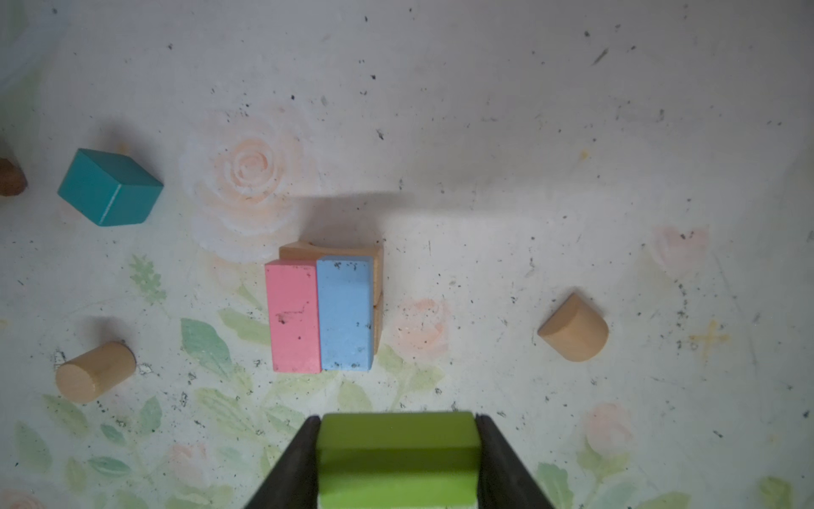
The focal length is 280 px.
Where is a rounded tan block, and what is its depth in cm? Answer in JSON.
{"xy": [103, 366], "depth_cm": 20.0}
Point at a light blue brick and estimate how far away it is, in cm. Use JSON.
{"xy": [343, 272], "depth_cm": 15.3}
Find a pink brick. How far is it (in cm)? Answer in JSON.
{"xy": [289, 274], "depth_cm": 15.4}
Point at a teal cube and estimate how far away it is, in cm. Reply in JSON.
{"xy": [108, 188], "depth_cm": 16.4}
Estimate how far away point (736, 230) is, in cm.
18.1
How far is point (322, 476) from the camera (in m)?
0.083
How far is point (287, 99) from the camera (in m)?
0.177
